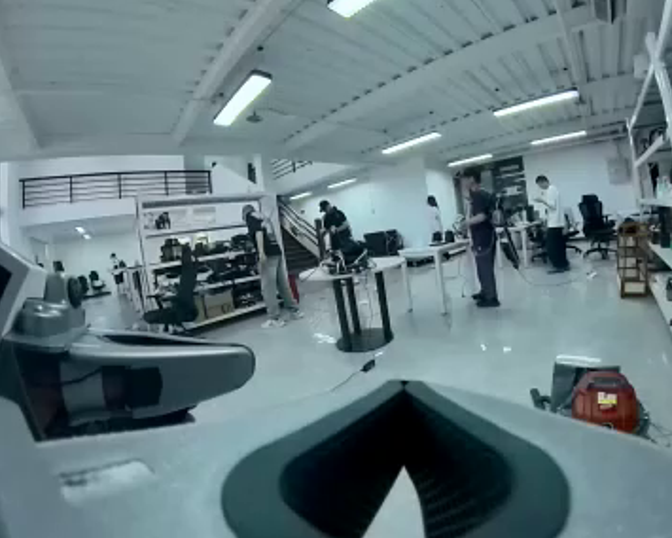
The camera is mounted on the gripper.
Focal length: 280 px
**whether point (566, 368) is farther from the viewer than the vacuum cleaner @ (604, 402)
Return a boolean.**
True

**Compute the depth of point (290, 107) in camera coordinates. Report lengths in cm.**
Close to 359.9 centimetres.

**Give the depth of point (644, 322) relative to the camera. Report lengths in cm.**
145.7 centimetres from the camera.

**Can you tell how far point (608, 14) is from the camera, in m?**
Around 1.052 metres.

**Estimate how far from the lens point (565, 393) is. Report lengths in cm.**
It's roughly 87.7 centimetres from the lens.

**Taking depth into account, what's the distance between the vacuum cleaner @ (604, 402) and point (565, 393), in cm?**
Estimated: 28.1 centimetres.

